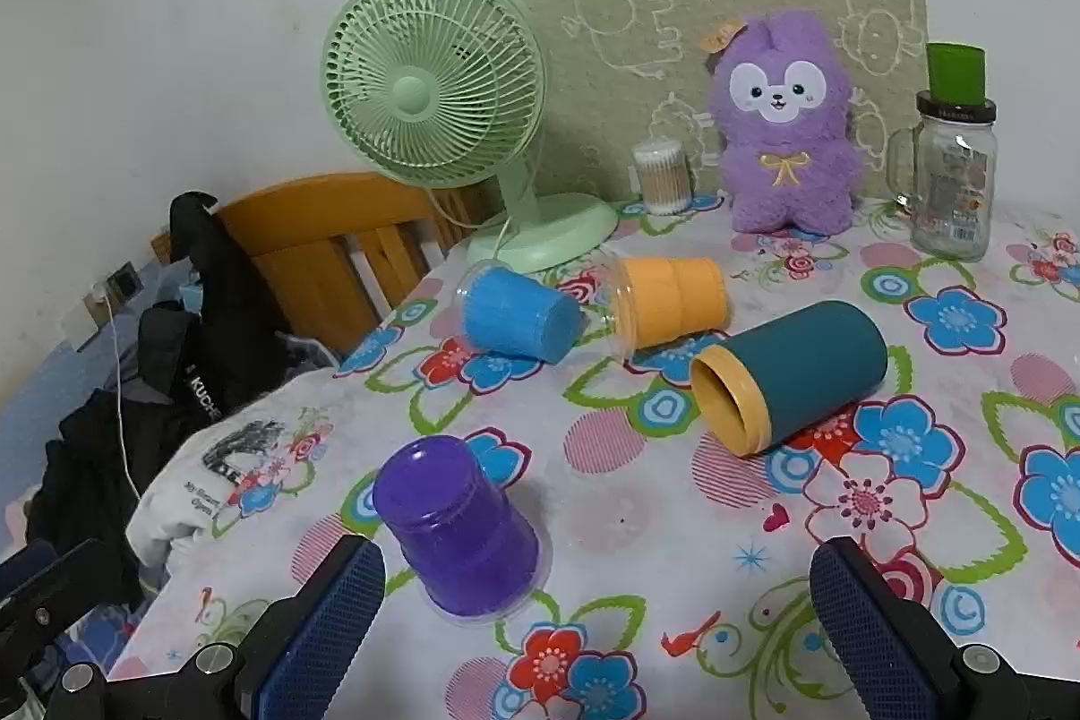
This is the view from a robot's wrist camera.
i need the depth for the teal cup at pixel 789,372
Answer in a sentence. I'd estimate 27.9 cm.
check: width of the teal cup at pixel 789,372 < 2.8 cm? No
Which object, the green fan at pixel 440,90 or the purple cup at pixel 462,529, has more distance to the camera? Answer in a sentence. The green fan is the more distant one.
